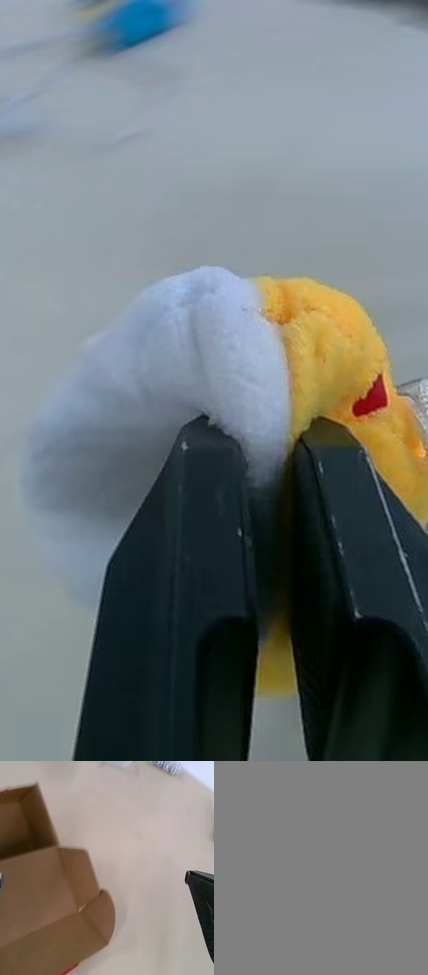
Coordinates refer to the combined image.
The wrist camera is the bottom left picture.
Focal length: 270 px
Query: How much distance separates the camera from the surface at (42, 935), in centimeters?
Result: approx. 29.8 cm
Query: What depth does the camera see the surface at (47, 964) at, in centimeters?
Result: approx. 27.5 cm
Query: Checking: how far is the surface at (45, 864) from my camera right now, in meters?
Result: approx. 0.320 m
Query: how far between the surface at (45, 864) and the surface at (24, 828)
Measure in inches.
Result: approx. 3.5 in
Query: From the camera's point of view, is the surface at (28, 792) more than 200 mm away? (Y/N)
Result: Y
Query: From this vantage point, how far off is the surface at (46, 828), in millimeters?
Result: approx. 357 mm
